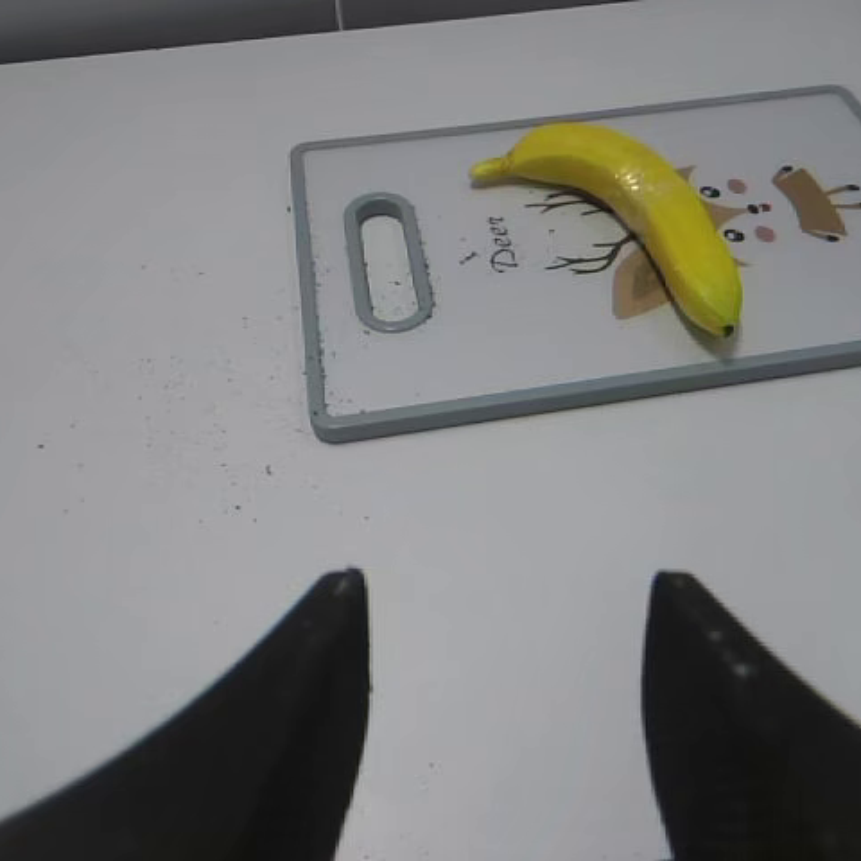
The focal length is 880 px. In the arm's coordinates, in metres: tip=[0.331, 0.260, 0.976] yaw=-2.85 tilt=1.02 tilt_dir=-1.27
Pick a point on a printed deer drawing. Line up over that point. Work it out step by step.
Printed deer drawing: pixel (639, 291)
Where the gripper would land: below the image
Offset right in the image ~ 0.070 m
Offset up in the image ~ 0.281 m
Image right, in the arm's axes = (cos(yaw), sin(yaw)) = (cos(-2.85), sin(-2.85)) = (-0.958, -0.287)
Image up, in the arm's axes = (-sin(yaw), cos(yaw)) = (0.287, -0.958)
Move = offset right * image right + offset up * image up = 0.070 * (-0.958, -0.287) + 0.281 * (0.287, -0.958) = (0.014, -0.289) m
Target = tip + move = (0.331, 0.260) + (0.014, -0.289) = (0.345, -0.029) m
Length of the move = sqrt(0.014**2 + (-0.289)**2) = 0.289 m
Lined up to begin with (within 0.02 m)? 0.289 >= 0.02, so no
